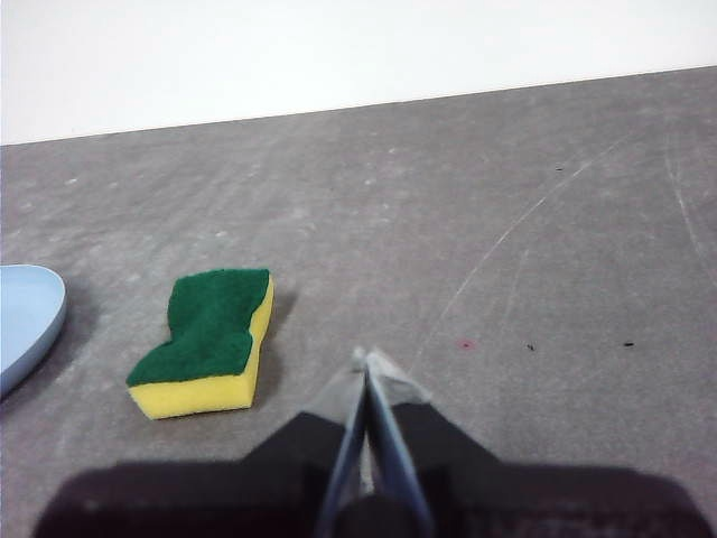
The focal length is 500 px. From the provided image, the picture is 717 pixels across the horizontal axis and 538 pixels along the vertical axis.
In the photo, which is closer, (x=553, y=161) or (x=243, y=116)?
(x=553, y=161)

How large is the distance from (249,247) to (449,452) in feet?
1.28

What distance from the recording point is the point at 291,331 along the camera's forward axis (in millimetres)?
343

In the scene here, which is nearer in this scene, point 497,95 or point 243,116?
point 497,95

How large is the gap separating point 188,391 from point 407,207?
0.26 metres

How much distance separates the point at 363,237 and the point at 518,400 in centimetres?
21.1

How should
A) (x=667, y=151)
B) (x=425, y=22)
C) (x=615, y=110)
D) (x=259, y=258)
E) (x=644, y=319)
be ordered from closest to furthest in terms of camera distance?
(x=644, y=319) → (x=259, y=258) → (x=667, y=151) → (x=615, y=110) → (x=425, y=22)

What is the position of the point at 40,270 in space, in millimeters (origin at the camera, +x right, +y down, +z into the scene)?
(-266, 3, 413)

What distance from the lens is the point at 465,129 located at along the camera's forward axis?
617mm

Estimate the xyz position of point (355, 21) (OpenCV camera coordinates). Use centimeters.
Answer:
(-1.6, -33.7, 69.5)

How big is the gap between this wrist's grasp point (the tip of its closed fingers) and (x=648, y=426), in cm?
18.1

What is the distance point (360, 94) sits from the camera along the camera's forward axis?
0.76 meters

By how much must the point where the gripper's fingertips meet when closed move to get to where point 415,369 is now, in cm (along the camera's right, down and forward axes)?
(2.8, 3.4, 16.3)

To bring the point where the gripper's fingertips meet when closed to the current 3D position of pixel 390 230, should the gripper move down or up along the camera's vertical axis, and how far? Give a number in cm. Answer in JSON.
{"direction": "up", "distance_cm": 5.8}

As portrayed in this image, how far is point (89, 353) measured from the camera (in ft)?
1.17

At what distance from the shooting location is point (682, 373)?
266mm

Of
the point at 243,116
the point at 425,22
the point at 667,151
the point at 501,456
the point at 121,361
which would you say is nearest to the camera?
the point at 501,456

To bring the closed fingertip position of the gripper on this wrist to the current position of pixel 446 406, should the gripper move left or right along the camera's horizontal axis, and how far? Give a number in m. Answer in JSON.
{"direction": "right", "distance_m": 0.042}

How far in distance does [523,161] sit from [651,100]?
221mm

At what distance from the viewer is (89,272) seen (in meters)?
0.45

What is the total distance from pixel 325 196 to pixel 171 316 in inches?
9.10

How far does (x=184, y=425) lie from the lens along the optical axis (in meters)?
0.29

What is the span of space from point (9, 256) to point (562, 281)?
51.8 cm

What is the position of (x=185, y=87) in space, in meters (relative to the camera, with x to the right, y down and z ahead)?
(-0.282, -0.278, 0.785)

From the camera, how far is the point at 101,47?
76.3cm

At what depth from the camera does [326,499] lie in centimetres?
7.5

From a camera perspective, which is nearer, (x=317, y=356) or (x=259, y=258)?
(x=317, y=356)
